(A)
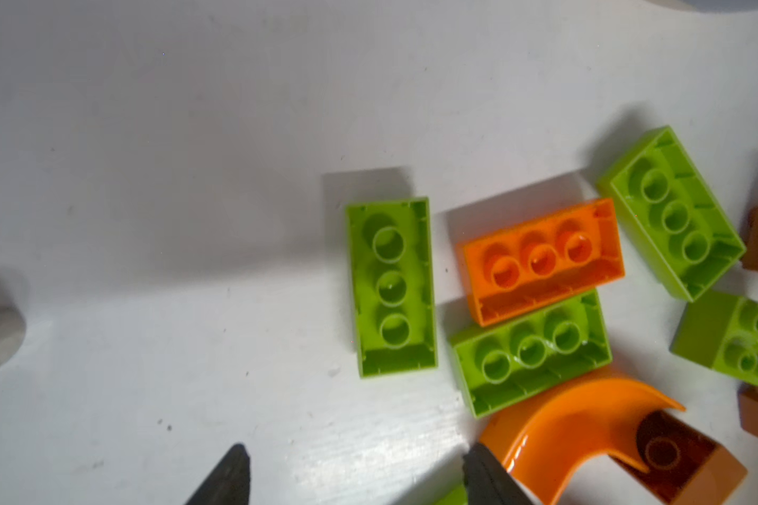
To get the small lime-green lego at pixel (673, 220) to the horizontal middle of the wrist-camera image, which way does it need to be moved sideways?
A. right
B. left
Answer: B. left
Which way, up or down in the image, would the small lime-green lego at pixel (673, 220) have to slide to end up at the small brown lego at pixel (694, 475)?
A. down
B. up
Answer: A. down
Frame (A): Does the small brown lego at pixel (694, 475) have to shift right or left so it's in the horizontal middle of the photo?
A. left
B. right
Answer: A. left
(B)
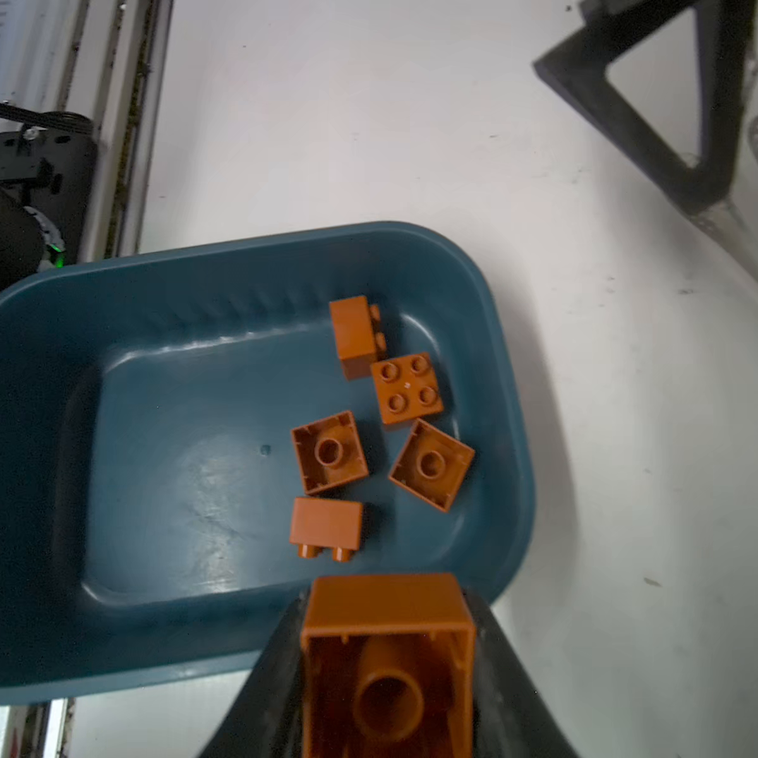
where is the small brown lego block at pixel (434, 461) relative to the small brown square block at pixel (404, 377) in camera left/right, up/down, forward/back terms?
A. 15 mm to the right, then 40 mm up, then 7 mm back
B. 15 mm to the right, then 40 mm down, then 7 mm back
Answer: B. 15 mm to the right, then 40 mm down, then 7 mm back
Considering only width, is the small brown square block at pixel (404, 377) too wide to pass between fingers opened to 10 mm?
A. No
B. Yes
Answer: B. Yes
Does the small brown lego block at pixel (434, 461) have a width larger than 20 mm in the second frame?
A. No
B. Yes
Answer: B. Yes
